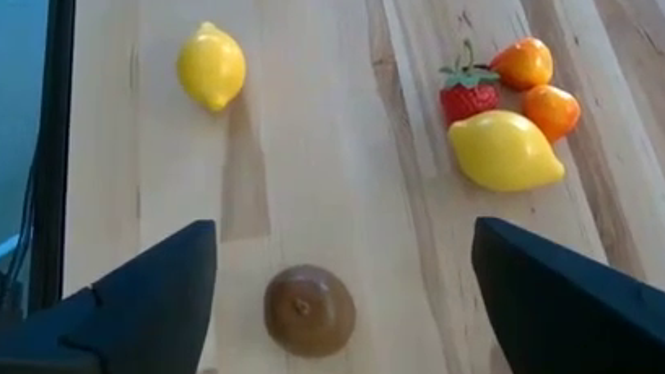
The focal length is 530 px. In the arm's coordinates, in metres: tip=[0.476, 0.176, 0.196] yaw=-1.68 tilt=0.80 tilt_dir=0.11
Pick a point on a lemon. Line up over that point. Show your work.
Lemon: pixel (210, 65)
Spot straight below the gripper: (402, 321)
Gap right in the image ≈ -0.102 m
Gap up in the image ≈ 0.146 m
Image right, in the arm's axes = (cos(yaw), sin(yaw)) = (cos(-1.68), sin(-1.68)) = (-0.109, -0.994)
Image up, in the arm's axes = (-sin(yaw), cos(yaw)) = (0.994, -0.109)
Move = gap right · image right + gap up · image up = -0.102 · (-0.109, -0.994) + 0.146 · (0.994, -0.109) = (0.156, 0.085) m
Target = tip + move = (0.476, 0.176) + (0.156, 0.085) = (0.632, 0.261) m
Length of the move = √(0.156² + 0.085²) = 0.178 m
Lined up already (within 0.02 m)? 0.178 ≥ 0.02, so no
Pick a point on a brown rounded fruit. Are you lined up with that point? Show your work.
Brown rounded fruit: pixel (311, 309)
Spot straight below the gripper: (402, 321)
Gap right in the image ≈ -0.044 m
Gap up in the image ≈ 0.003 m
Image right, in the arm's axes = (cos(yaw), sin(yaw)) = (cos(-1.68), sin(-1.68)) = (-0.109, -0.994)
Image up, in the arm's axes = (-sin(yaw), cos(yaw)) = (0.994, -0.109)
Move = gap right · image right + gap up · image up = -0.044 · (-0.109, -0.994) + 0.003 · (0.994, -0.109) = (0.008, 0.043) m
Target = tip + move = (0.476, 0.176) + (0.008, 0.043) = (0.484, 0.219) m
Length of the move = √(0.008² + 0.043²) = 0.044 m
Lined up (within 0.02 m)? 0.044 ≥ 0.02, so no
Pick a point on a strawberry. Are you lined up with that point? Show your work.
Strawberry: pixel (469, 98)
Spot straight below the gripper: (402, 321)
Gap right in the image ≈ 0.047 m
Gap up in the image ≈ 0.117 m
Image right, in the arm's axes = (cos(yaw), sin(yaw)) = (cos(-1.68), sin(-1.68)) = (-0.109, -0.994)
Image up, in the arm's axes = (-sin(yaw), cos(yaw)) = (0.994, -0.109)
Move = gap right · image right + gap up · image up = 0.047 · (-0.109, -0.994) + 0.117 · (0.994, -0.109) = (0.111, -0.059) m
Target = tip + move = (0.476, 0.176) + (0.111, -0.059) = (0.587, 0.117) m
Length of the move = √(0.111² + (-0.059)²) = 0.126 m
Lined up (within 0.02 m)? 0.126 ≥ 0.02, so no
